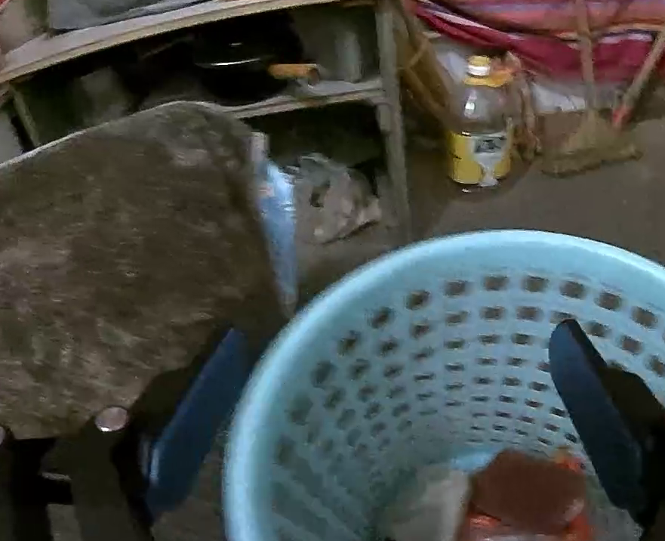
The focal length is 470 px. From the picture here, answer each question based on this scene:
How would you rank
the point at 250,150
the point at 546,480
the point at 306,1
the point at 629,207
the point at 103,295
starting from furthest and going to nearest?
the point at 629,207 > the point at 306,1 > the point at 250,150 > the point at 546,480 > the point at 103,295

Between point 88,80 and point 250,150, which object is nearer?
point 250,150

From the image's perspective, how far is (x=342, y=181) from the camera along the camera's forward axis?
39.51 inches

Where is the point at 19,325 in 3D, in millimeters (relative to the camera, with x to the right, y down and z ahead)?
(-215, 46, 265)

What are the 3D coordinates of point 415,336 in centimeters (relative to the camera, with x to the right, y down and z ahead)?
(4.9, 4.1, 27.8)

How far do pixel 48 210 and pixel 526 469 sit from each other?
45.0cm

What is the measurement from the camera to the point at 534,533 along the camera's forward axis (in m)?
0.279

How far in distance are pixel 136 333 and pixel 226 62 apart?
644 millimetres

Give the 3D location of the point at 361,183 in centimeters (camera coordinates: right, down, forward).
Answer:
(6.6, -19.9, 104.8)

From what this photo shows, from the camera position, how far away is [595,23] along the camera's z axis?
101.6cm

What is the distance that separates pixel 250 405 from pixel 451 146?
95.3 centimetres

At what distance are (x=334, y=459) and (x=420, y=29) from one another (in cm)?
100.9

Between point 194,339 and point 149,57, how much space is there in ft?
2.802

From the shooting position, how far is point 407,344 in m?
0.278

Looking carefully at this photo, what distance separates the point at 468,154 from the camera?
3.287ft

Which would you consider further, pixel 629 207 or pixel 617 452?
pixel 629 207

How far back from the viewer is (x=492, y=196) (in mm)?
1072

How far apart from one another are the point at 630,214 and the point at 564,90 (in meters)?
0.447

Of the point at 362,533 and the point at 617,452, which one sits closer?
the point at 617,452

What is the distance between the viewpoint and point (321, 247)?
1.047 metres

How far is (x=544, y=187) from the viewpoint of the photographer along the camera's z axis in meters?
1.067

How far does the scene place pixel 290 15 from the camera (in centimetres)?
82.7

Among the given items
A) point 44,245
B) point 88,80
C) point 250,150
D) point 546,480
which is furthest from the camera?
point 88,80
